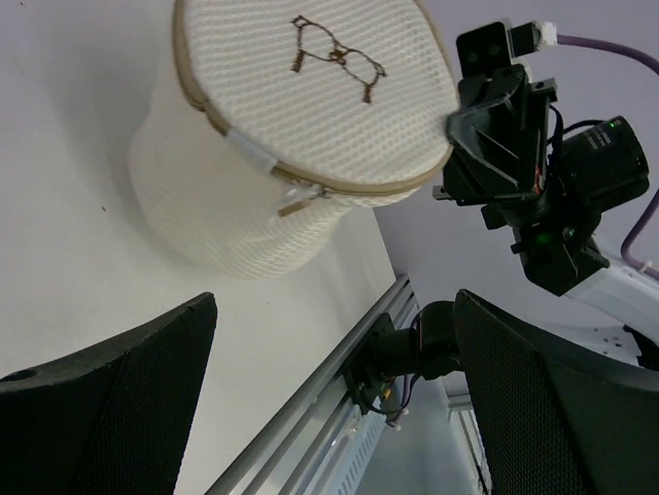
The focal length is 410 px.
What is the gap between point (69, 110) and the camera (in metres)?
0.260

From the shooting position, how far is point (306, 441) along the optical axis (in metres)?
0.396

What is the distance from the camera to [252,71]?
18.1 cm

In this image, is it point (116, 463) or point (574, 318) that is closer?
point (116, 463)

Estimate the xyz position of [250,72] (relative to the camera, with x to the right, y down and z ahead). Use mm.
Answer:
(-38, -80, 181)

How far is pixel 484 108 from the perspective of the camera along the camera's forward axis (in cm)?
26.0

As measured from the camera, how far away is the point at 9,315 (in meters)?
0.202

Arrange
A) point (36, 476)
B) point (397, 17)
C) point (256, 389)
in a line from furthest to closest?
point (256, 389) → point (397, 17) → point (36, 476)

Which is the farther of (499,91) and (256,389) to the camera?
(256,389)

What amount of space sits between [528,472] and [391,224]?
2.512ft

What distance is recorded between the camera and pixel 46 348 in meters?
0.213

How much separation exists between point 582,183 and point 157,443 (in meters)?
0.344

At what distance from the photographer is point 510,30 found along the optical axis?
0.316 metres

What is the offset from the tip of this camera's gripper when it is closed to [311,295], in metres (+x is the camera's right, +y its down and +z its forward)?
(-0.026, 0.036, 0.332)

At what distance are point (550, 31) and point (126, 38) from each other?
343 millimetres

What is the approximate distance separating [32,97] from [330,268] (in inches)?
14.53

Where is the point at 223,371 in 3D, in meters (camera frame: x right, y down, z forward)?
(-0.089, 0.098, 0.323)

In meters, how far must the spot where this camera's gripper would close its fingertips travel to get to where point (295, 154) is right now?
0.069

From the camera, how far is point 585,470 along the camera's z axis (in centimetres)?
7.0

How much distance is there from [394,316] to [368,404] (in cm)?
23.6

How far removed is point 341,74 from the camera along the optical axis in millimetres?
203

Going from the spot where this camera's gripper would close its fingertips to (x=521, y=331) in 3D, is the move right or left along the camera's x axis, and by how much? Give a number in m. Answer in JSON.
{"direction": "right", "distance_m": 0.049}

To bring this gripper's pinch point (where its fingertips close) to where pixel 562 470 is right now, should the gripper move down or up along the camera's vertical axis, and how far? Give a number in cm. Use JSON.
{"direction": "down", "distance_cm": 2.4}

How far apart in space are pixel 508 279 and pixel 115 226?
72.0 cm

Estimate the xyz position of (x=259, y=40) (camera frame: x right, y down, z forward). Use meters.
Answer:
(-0.035, -0.098, 0.188)

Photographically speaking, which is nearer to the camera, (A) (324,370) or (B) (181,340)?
(B) (181,340)

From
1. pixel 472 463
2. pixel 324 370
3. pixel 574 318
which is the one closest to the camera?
pixel 324 370
